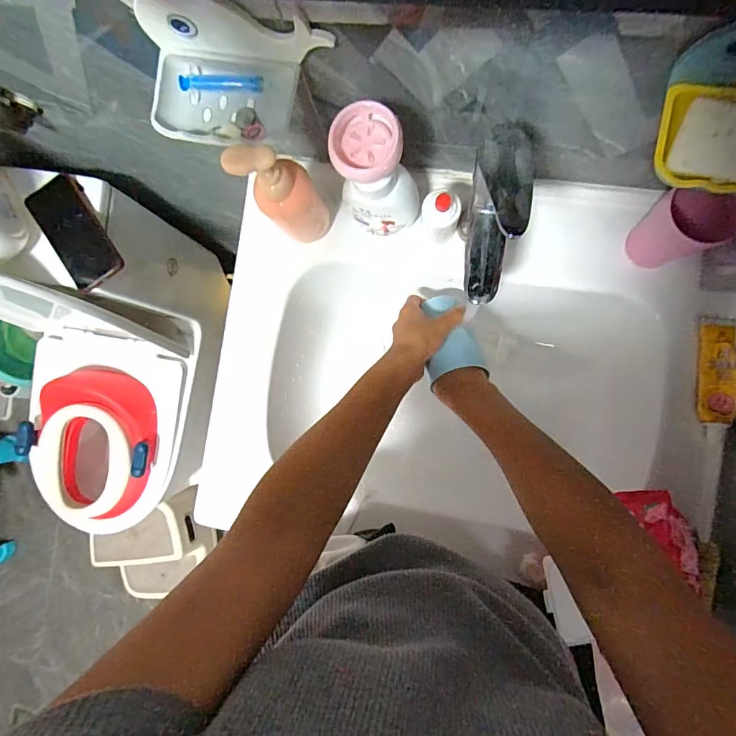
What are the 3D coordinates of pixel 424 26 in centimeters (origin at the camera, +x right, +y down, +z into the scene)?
(4.3, -26.0, 34.1)

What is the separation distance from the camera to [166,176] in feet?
2.178

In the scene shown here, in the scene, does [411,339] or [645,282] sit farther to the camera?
[645,282]

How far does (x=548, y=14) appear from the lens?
31.6 centimetres

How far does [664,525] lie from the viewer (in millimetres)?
407

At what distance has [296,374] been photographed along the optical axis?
597 mm

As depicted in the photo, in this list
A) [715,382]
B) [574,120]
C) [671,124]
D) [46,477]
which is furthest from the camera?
[46,477]

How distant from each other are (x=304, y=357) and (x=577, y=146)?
40.0 cm

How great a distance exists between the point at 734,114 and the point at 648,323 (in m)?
0.235

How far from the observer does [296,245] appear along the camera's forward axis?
1.789 ft

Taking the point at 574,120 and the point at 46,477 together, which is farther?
the point at 46,477

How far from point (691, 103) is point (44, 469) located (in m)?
1.155

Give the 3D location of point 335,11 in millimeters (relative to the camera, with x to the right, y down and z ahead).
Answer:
(-25, -268, 337)

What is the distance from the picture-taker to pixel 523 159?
1.215ft

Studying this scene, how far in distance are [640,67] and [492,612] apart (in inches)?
17.07

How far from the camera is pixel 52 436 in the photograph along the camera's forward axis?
35.19 inches

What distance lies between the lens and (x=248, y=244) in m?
0.549

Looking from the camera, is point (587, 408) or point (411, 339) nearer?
point (411, 339)

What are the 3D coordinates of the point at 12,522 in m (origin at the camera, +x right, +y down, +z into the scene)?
(-1.134, 0.495, 1.336)

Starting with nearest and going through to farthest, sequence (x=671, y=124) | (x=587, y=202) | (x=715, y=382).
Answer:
(x=671, y=124) < (x=715, y=382) < (x=587, y=202)

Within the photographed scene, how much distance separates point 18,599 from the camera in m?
1.394

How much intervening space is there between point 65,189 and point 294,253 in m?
0.352

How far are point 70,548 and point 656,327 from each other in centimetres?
162.4
